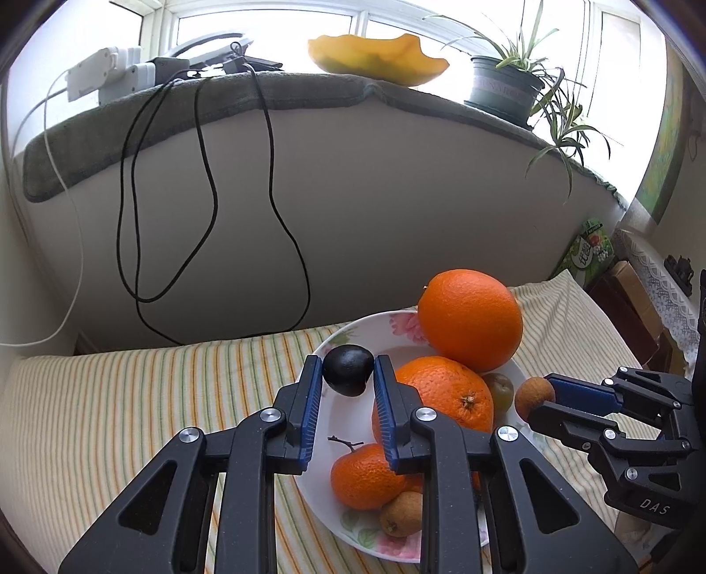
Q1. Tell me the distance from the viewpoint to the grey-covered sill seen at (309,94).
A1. 8.3in from the camera.

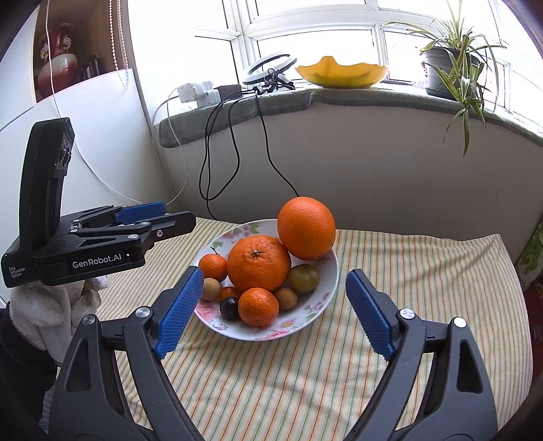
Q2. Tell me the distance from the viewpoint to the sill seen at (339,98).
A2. 12.3in from the camera.

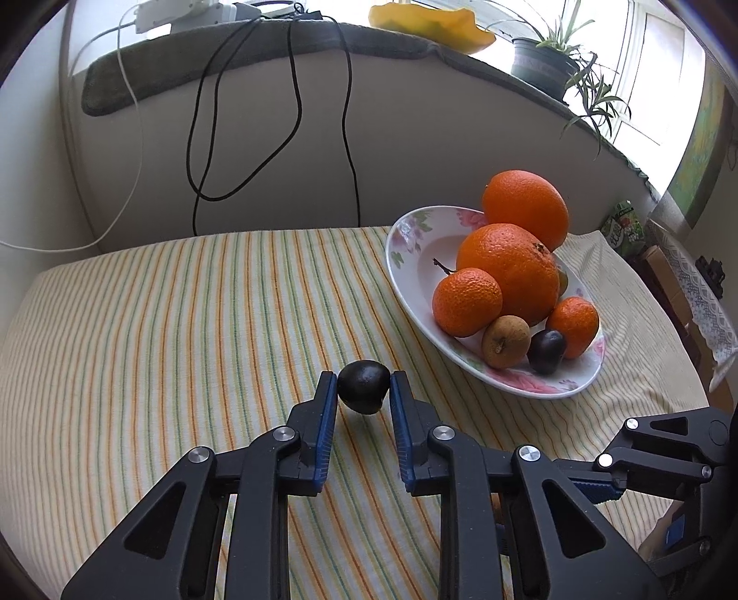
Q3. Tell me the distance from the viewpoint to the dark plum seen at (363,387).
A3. 4.5in from the camera.

